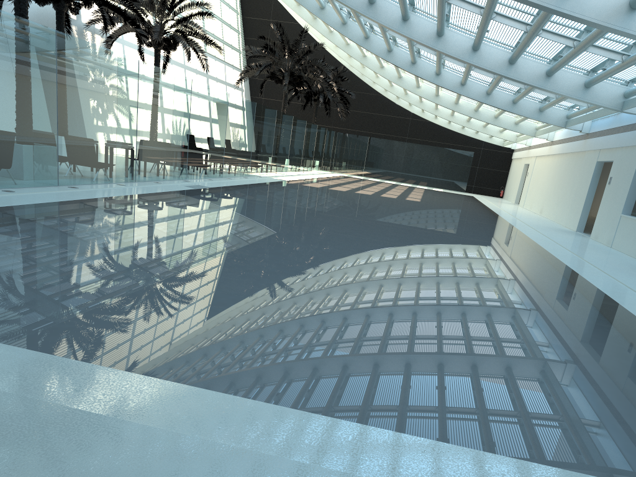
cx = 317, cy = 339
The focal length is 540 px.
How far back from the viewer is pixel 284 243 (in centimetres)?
812

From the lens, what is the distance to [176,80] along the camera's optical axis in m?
13.9

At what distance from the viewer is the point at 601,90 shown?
13.2m

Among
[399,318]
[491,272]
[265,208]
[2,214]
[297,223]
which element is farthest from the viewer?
[265,208]

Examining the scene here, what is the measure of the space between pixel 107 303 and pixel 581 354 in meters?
4.10

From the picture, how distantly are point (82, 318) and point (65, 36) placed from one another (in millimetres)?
8251

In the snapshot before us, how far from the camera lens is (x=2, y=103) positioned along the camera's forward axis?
8.59 metres

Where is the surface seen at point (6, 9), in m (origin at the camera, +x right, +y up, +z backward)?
(-9.57, 10.14, -16.63)

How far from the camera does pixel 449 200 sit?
2572 centimetres

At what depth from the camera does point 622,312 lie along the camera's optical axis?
687 centimetres

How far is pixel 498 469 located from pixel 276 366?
1545 mm

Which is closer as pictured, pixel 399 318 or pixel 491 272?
pixel 399 318

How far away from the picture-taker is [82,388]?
9.51 ft

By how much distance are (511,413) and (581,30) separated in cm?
1033

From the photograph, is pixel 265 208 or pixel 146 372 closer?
pixel 146 372

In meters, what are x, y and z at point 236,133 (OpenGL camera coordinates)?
(-2.80, 7.13, -18.73)

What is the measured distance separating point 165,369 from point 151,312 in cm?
112

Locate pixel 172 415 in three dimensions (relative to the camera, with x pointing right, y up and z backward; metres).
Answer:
(-0.74, -0.39, -2.75)

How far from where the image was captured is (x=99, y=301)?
4.36 metres

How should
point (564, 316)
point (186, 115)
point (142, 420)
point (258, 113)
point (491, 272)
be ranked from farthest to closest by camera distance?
point (258, 113) → point (186, 115) → point (491, 272) → point (564, 316) → point (142, 420)

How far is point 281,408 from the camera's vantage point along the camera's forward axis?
3.04 meters

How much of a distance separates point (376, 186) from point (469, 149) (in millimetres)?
11434
